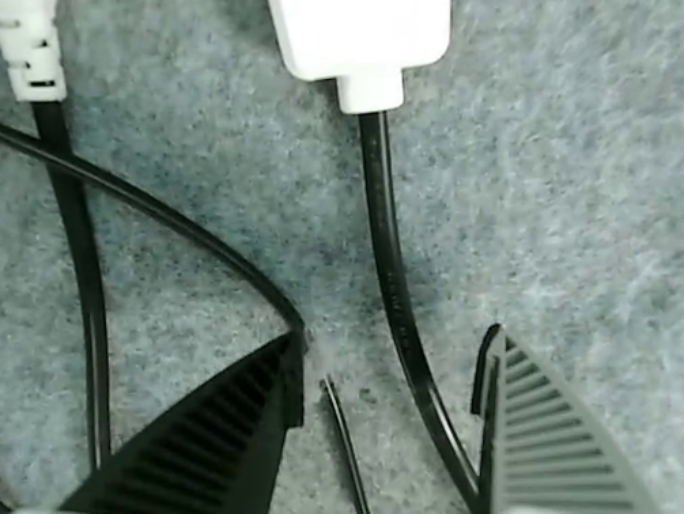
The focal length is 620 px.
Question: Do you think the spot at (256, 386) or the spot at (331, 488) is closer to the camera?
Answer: spot at (256, 386)

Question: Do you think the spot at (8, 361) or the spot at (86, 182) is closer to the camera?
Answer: spot at (86, 182)

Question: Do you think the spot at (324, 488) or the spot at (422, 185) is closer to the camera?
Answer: spot at (422, 185)

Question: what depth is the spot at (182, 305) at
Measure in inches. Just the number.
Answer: 5.5

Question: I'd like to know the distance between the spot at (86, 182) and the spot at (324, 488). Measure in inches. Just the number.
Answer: 3.7

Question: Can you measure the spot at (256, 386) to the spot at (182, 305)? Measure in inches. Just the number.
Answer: 1.5

